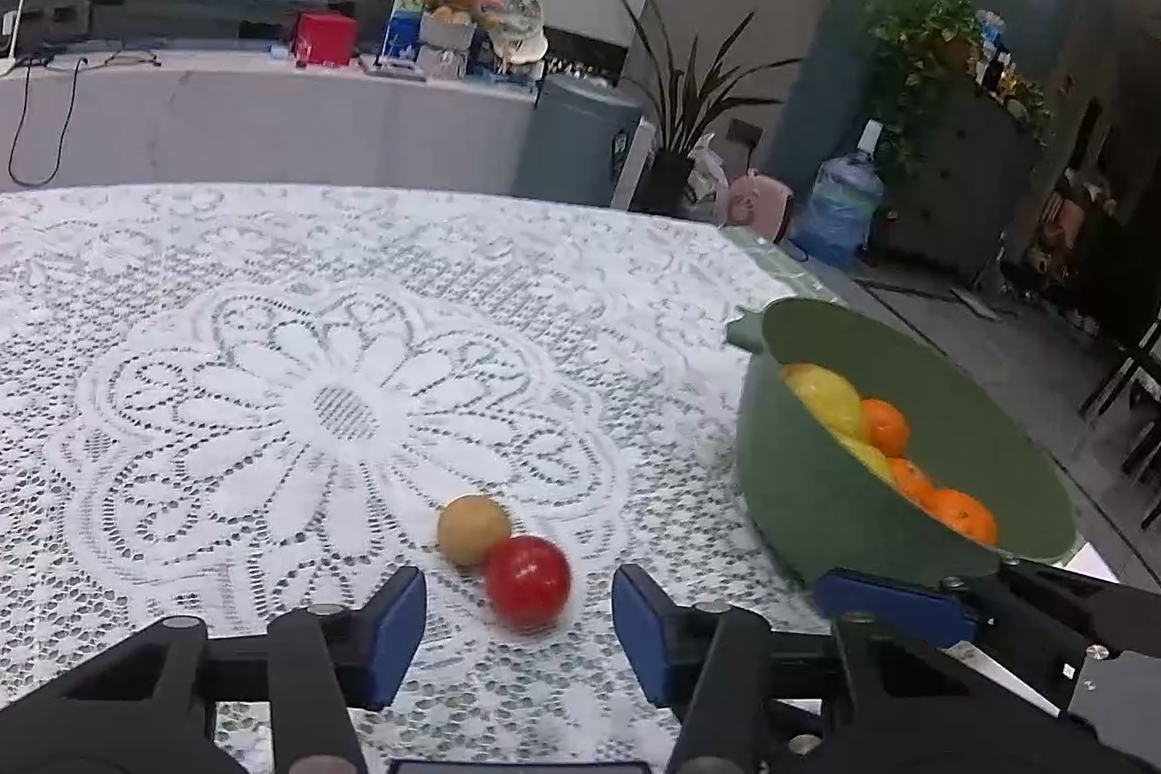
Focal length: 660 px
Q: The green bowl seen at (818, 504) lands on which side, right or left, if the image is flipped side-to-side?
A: left
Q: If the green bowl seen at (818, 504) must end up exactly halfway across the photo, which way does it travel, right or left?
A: left
